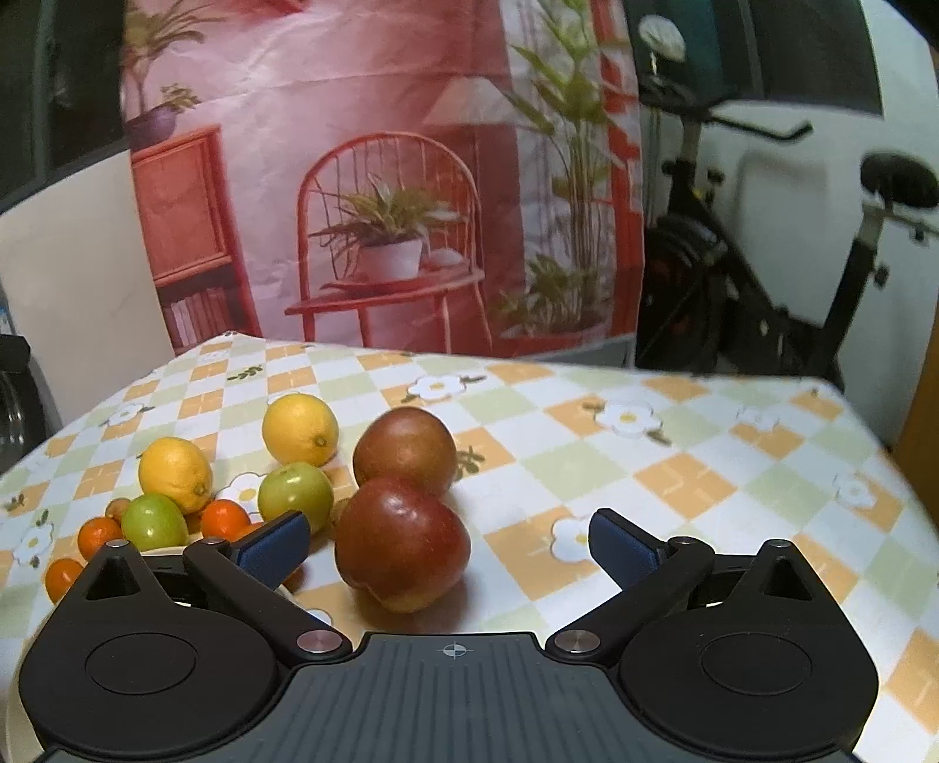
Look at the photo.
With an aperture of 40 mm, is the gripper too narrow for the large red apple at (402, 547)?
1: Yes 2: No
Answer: 1
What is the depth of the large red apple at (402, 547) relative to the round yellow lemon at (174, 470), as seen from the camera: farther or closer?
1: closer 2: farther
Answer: 1
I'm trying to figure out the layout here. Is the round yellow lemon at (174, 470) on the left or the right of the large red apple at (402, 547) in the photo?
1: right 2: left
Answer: 2
